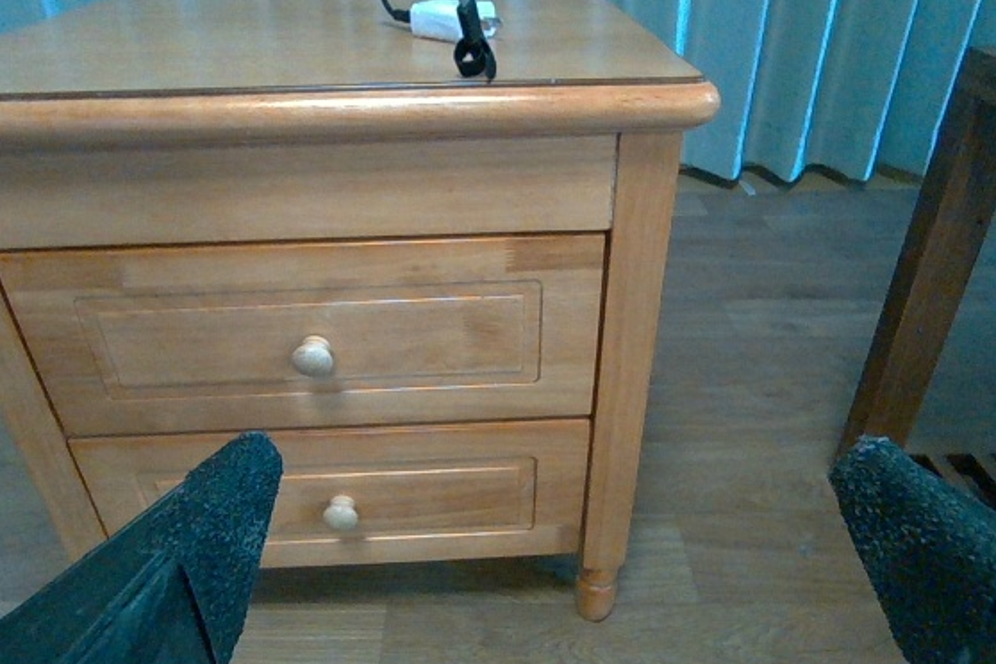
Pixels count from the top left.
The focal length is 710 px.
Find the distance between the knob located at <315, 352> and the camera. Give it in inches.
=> 18.1
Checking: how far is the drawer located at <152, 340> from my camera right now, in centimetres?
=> 47.1
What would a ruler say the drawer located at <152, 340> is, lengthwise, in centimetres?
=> 38.3
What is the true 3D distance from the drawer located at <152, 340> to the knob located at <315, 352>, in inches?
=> 4.4
